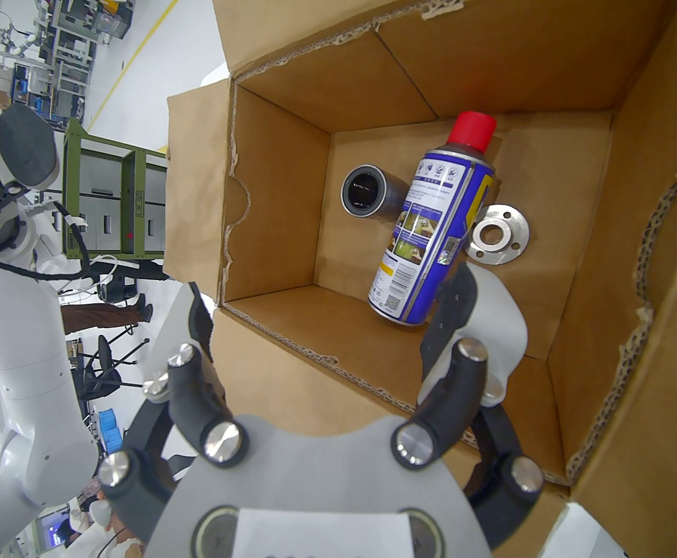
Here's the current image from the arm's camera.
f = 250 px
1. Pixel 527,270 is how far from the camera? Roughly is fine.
roughly 22 centimetres
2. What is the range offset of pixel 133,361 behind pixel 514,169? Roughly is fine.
roughly 264 centimetres
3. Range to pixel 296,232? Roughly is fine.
roughly 34 centimetres
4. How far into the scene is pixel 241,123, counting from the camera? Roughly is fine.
roughly 24 centimetres
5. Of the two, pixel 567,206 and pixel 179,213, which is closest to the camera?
pixel 567,206
